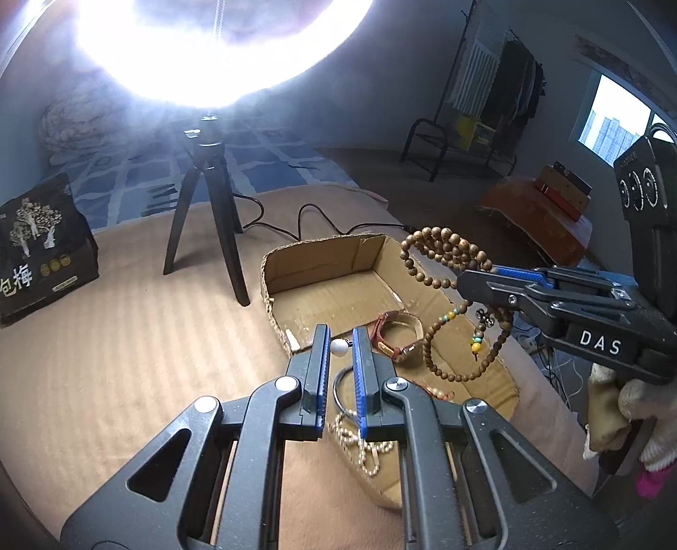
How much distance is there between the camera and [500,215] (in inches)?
53.12

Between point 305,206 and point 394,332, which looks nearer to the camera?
point 394,332

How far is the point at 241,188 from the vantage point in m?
0.476

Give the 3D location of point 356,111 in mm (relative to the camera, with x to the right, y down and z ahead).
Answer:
(118, -1058, 1545)

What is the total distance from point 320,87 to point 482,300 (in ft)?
5.342

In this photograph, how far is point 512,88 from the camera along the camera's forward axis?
1290 mm

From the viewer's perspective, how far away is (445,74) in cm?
156.4

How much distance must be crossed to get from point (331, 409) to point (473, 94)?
204.8 cm

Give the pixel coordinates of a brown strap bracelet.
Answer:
[398, 334]

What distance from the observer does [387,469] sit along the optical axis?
17.3 centimetres

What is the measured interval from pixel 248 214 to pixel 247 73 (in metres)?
0.257

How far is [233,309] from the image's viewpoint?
272 millimetres

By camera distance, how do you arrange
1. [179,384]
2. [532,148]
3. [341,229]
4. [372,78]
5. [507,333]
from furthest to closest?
[532,148] → [372,78] → [341,229] → [179,384] → [507,333]

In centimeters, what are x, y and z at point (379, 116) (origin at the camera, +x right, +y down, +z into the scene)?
(28.8, -109.5, 164.9)

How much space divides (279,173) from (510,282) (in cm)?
53.2

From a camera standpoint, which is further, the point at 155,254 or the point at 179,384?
the point at 155,254

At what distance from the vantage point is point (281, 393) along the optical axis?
7.3 centimetres

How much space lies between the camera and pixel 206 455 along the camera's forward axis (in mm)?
48

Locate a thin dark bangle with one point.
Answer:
(339, 387)
